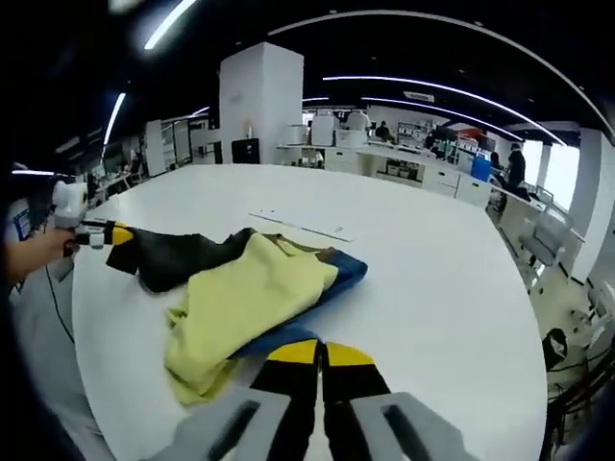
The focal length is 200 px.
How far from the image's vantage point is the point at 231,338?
17.4 cm

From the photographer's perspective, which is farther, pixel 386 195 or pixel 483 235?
pixel 386 195

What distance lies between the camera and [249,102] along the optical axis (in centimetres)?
218.3

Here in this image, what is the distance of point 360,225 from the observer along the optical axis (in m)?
0.493

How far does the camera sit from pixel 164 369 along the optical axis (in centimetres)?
16.4

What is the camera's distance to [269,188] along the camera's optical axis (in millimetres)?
739

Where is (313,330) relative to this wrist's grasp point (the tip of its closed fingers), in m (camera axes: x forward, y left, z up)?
(0.116, 0.016, -0.051)

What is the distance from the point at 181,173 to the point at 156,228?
1.102 meters

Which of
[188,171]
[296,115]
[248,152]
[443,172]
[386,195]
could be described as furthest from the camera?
[296,115]

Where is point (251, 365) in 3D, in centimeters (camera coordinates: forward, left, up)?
(19.3, 7.5, -13.3)

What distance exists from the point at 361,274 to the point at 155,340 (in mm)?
327

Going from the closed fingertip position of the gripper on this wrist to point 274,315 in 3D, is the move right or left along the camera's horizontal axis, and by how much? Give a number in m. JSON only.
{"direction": "left", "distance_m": 0.058}

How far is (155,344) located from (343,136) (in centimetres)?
239.8

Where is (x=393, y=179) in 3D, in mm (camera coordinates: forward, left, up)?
(3976, -1635, 1470)

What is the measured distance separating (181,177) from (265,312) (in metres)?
1.368

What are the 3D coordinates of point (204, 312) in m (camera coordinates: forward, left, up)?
(0.196, 0.128, -0.074)

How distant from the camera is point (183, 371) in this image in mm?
147

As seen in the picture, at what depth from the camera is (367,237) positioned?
442 millimetres

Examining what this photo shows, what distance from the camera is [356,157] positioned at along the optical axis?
6.804 feet

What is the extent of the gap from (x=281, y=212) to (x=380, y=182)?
54.3 centimetres

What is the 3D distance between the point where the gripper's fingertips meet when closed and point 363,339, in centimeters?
12.8

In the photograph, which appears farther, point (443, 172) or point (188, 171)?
point (443, 172)

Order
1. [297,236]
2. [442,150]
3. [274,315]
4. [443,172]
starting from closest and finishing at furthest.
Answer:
[274,315] < [297,236] < [443,172] < [442,150]

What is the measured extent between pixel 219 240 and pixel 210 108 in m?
3.482

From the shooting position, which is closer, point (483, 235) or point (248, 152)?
point (483, 235)

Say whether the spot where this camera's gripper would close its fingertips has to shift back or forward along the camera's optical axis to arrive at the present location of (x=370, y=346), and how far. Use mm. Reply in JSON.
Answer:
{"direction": "forward", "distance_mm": 95}

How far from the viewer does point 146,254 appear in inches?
10.64
